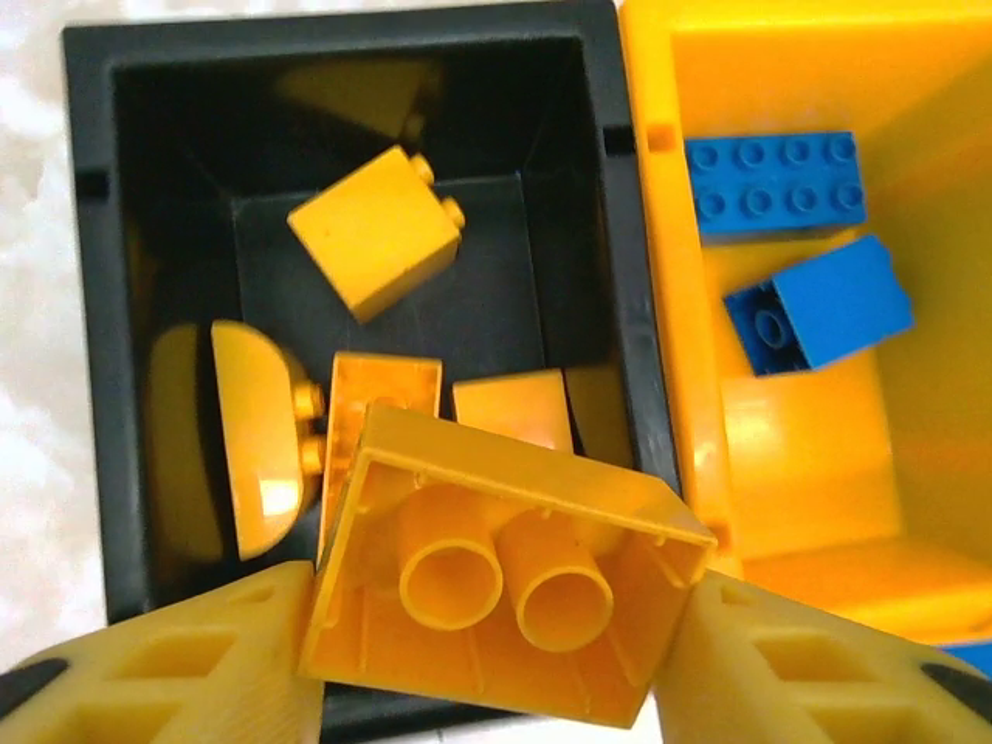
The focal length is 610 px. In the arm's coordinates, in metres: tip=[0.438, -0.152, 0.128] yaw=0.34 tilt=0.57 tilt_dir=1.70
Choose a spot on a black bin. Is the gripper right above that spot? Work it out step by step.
Black bin: at (93, 310)
Where the gripper would land: (490, 599)
Gap right in the image ≈ -0.077 m
Gap up in the image ≈ 0.049 m
Image right, in the arm's axes = (cos(yaw), sin(yaw)) = (cos(0.34), sin(0.34)) = (0.943, 0.333)
Image up, in the arm's axes = (-sin(yaw), cos(yaw)) = (-0.333, 0.943)
Move = gap right × image right + gap up × image up = -0.077 × (0.943, 0.333) + 0.049 × (-0.333, 0.943) = (-0.089, 0.021) m
New position = tip + move = (0.438, -0.152) + (-0.089, 0.021) = (0.349, -0.131) m
Distance to move = √((-0.089)² + 0.021²) = 0.091 m
Lined up (within 0.02 m)? 0.091 ≥ 0.02, so no
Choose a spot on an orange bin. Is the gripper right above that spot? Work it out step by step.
Orange bin: at (806, 62)
Where the gripper would land: (490, 599)
Gap right in the image ≈ 0.086 m
Gap up in the image ≈ 0.121 m
Image right, in the arm's axes = (cos(yaw), sin(yaw)) = (cos(0.34), sin(0.34)) = (0.943, 0.333)
Image up, in the arm's axes = (-sin(yaw), cos(yaw)) = (-0.333, 0.943)
Move = gap right × image right + gap up × image up = 0.086 × (0.943, 0.333) + 0.121 × (-0.333, 0.943) = (0.041, 0.143) m
New position = tip + move = (0.438, -0.152) + (0.041, 0.143) = (0.479, -0.009) m
Distance to move = √(0.041² + 0.143²) = 0.149 m
Lined up (within 0.02 m)? 0.149 ≥ 0.02, so no
